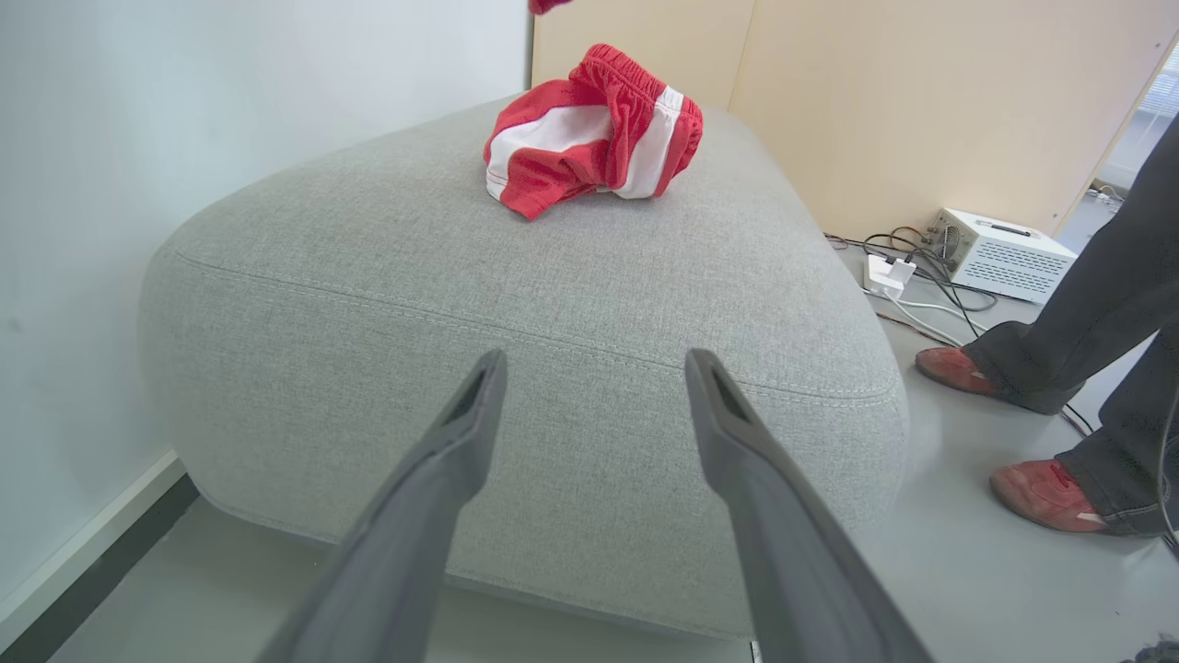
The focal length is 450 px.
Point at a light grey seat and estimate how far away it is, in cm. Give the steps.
Location: (460, 305)
Endpoints: (172, 235), (908, 429)
Apparent span = √((908 - 172)² + (429 - 235)²) = 761 px
Physical span ≈ 49.3 cm
Depth = focal length × physical span / apparent span = 450 × 49.3 / 761 = 29.2 cm
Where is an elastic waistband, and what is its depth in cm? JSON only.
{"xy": [628, 74], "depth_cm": 30.3}
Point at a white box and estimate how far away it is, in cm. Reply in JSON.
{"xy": [999, 254], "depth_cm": 125.0}
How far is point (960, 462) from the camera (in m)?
0.689
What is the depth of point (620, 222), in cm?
33.5
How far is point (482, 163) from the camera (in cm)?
38.5
